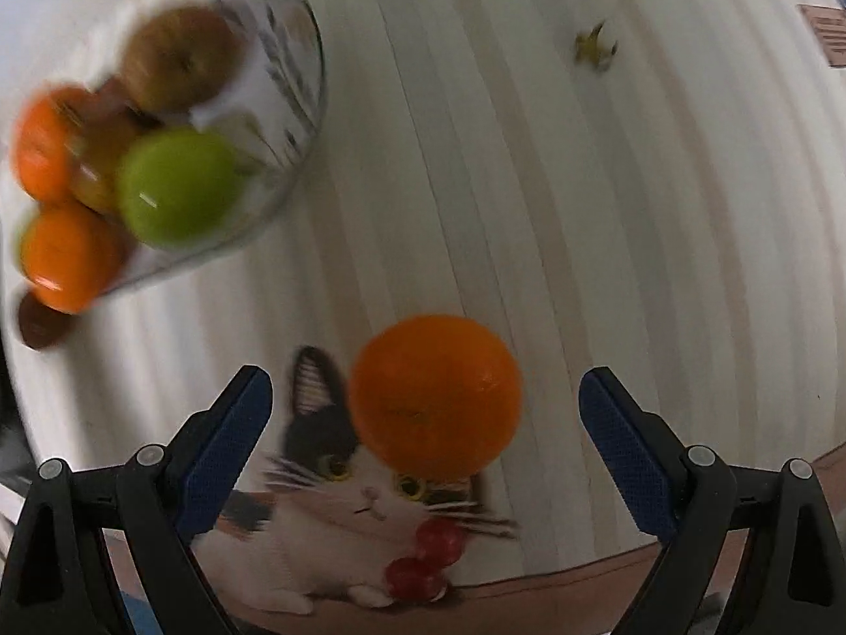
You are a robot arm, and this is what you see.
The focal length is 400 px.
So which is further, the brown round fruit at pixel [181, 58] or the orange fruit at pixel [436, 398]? The brown round fruit.
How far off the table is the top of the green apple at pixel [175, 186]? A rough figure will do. ~6 centimeters.
